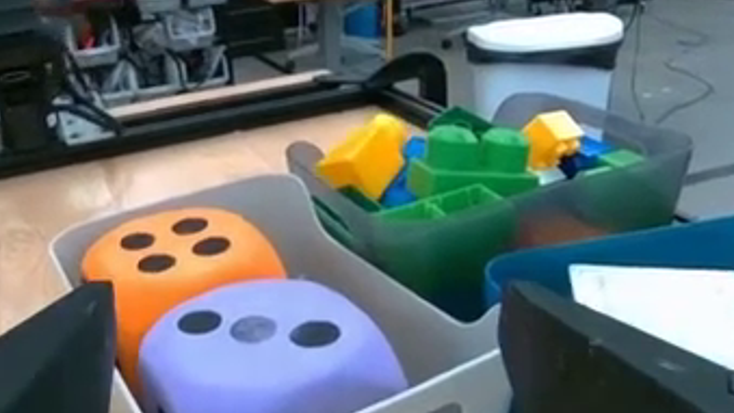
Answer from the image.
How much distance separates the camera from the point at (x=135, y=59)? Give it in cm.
It's roughly 225.4 centimetres from the lens.
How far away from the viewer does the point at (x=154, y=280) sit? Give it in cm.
About 28.3 centimetres.
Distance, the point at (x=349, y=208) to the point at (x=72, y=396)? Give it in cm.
About 27.1 centimetres, straight-line.
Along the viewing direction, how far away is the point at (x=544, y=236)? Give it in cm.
I'd estimate 36.3 centimetres.
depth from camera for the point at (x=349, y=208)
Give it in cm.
Estimated at 34.9 centimetres.
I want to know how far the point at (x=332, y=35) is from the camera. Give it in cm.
Approximately 281.4 centimetres.
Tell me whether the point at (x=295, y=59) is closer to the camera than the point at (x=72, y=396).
no
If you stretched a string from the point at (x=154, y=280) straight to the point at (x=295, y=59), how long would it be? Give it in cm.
Straight line: 359.0 centimetres.
